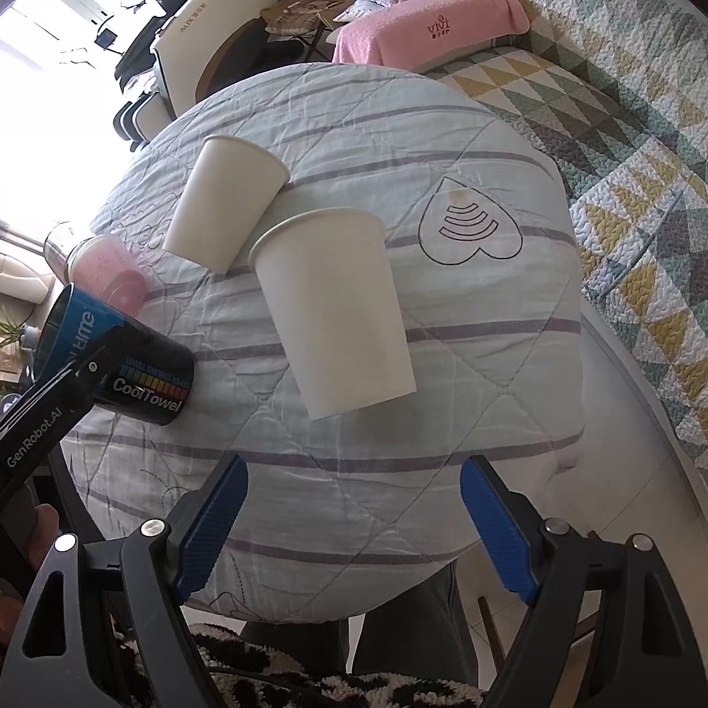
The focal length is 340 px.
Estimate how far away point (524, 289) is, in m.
0.17
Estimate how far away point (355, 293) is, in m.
0.14
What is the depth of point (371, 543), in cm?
17.6
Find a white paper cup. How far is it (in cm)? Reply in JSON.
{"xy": [323, 269], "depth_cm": 14.0}
